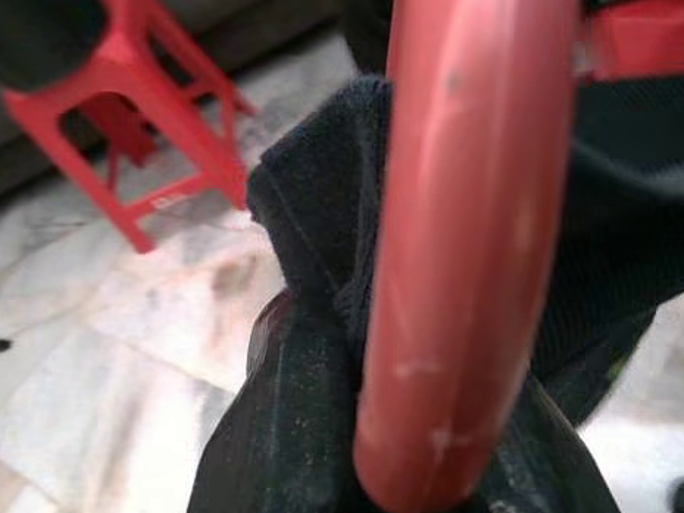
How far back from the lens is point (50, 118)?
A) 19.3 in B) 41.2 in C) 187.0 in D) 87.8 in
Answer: B
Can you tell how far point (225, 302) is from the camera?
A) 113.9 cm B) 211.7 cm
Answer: A
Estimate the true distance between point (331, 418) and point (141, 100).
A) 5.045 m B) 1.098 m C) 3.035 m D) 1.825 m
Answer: B
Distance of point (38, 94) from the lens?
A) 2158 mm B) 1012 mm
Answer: B
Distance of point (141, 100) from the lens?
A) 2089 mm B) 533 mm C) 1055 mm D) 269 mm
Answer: C
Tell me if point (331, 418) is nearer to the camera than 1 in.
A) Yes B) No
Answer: B
